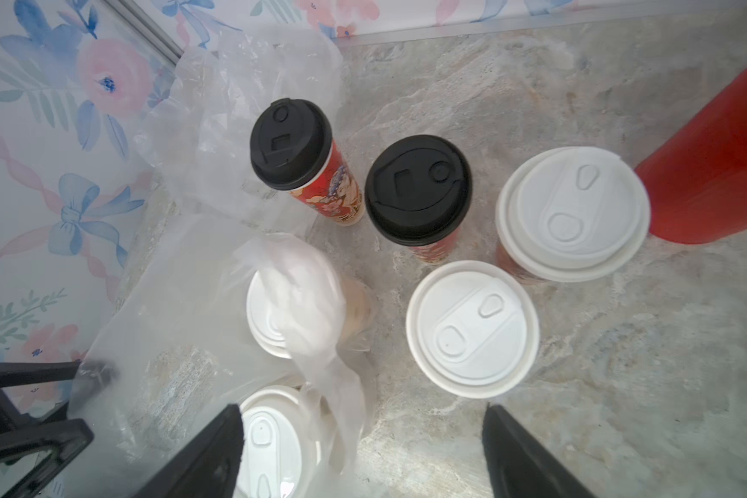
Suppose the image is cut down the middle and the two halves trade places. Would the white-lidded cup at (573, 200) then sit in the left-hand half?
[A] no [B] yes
[B] yes
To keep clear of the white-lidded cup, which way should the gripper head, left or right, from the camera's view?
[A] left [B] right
[A] left
